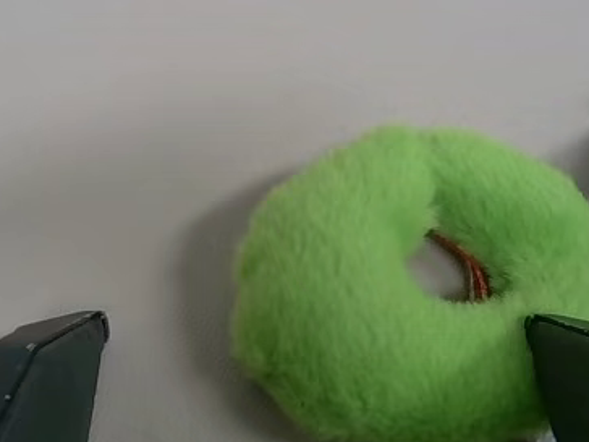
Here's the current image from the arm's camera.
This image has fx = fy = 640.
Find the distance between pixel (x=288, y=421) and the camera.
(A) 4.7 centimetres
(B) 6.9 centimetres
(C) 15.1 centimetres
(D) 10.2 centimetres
D
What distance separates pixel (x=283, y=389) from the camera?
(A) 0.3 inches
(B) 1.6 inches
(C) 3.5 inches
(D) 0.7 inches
C
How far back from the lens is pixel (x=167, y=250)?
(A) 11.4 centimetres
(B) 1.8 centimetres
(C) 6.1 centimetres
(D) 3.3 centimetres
A
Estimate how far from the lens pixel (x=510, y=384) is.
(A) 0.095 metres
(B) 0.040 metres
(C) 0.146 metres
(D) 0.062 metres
A
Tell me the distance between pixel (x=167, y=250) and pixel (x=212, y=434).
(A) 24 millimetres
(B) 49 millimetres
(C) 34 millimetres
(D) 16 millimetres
C
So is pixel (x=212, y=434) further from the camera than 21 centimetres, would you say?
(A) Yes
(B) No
B
